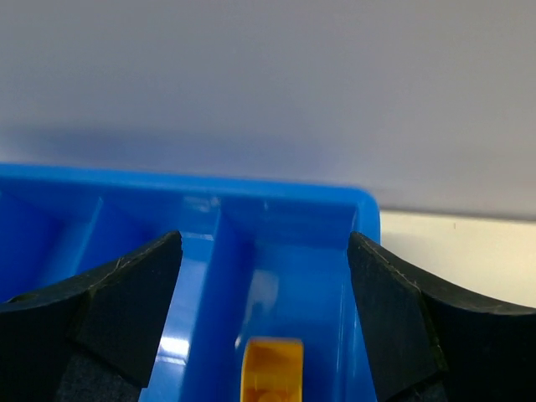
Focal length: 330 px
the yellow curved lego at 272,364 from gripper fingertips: 0.078 m
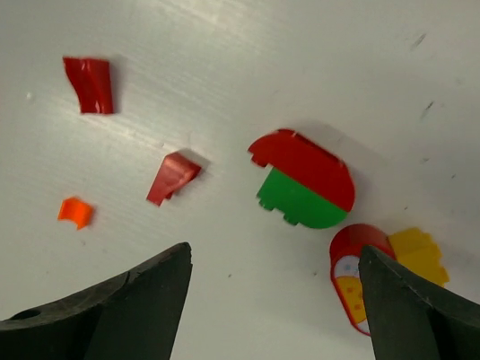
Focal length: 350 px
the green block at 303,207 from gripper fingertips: 0.049 m
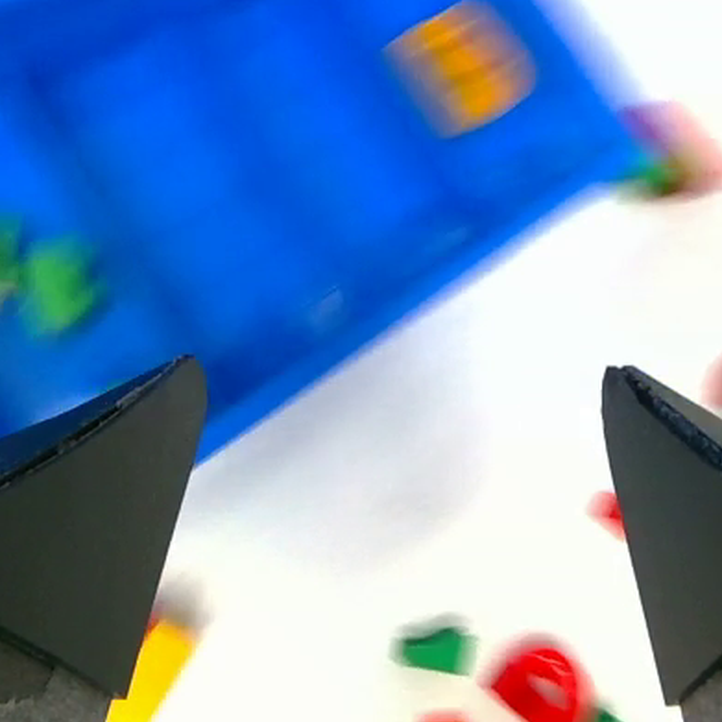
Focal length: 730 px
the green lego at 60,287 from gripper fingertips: 0.244 m
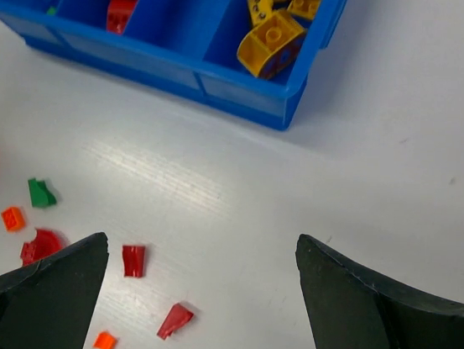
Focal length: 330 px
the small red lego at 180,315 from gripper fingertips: 0.181 m
